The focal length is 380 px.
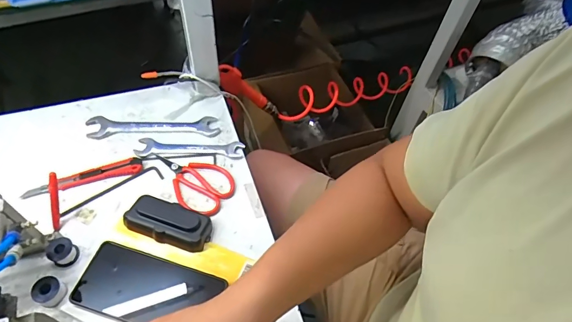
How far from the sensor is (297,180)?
678 millimetres

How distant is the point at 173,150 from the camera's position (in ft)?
1.88

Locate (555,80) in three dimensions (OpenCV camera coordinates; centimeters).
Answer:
(16.3, -4.9, 23.1)

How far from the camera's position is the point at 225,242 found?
495mm

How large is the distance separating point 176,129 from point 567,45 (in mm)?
493

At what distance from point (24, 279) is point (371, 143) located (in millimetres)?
827

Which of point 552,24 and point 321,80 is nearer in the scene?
point 552,24

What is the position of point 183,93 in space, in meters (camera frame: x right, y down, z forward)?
(-0.170, -0.112, 0.632)

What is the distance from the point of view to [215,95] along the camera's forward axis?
63.3 centimetres

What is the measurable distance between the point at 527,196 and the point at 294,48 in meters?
1.23

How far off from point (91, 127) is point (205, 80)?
0.19 m

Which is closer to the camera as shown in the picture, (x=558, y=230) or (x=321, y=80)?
(x=558, y=230)

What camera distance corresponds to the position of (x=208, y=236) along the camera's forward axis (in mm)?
496

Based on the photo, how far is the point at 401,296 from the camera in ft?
1.42

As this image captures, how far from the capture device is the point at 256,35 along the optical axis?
128.8 cm

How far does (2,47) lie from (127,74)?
1.372ft

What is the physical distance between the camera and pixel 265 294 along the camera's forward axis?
0.30m

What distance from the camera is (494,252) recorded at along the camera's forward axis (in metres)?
0.24

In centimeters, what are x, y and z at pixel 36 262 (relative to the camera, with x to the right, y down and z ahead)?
(-30.2, 12.3, 46.3)

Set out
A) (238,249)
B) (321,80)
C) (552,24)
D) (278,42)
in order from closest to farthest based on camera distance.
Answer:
1. (238,249)
2. (552,24)
3. (321,80)
4. (278,42)

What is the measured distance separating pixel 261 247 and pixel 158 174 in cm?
18.3

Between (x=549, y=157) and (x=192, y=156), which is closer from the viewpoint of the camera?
(x=549, y=157)

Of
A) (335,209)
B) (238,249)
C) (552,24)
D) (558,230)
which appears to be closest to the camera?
(558,230)
